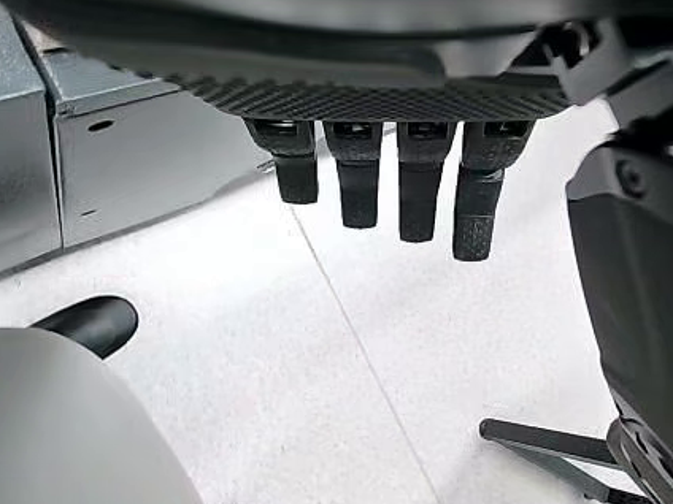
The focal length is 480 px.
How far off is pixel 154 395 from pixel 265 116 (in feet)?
1.745

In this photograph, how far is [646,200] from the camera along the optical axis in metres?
0.058

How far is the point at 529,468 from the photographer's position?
766 mm

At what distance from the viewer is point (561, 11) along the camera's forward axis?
0.166 feet

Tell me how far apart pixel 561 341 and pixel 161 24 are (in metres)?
0.936

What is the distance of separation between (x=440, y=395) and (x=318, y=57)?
0.717m

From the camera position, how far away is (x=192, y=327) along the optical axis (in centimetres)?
58.4

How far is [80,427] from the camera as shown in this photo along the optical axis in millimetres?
180

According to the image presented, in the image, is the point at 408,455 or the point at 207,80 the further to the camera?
the point at 408,455

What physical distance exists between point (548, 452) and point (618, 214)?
0.673 m

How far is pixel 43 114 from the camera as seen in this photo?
213 millimetres

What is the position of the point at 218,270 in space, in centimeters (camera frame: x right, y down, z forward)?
(-14.3, 2.3, 60.7)

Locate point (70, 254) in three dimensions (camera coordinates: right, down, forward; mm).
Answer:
(-283, 3, 547)

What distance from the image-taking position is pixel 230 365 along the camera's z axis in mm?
595

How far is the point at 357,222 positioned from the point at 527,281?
30.29 inches

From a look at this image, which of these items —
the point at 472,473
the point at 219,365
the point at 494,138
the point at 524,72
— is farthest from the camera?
the point at 472,473

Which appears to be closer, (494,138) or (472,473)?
(494,138)

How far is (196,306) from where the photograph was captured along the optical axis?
590 mm

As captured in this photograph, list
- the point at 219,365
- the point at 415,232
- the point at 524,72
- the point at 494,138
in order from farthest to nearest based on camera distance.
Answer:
the point at 219,365, the point at 415,232, the point at 494,138, the point at 524,72

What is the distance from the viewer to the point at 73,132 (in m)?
0.238

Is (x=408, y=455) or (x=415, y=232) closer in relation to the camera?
(x=415, y=232)

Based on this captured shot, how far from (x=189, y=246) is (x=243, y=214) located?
7.9 cm

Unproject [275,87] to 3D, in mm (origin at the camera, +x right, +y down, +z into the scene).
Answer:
(-9, -26, 78)
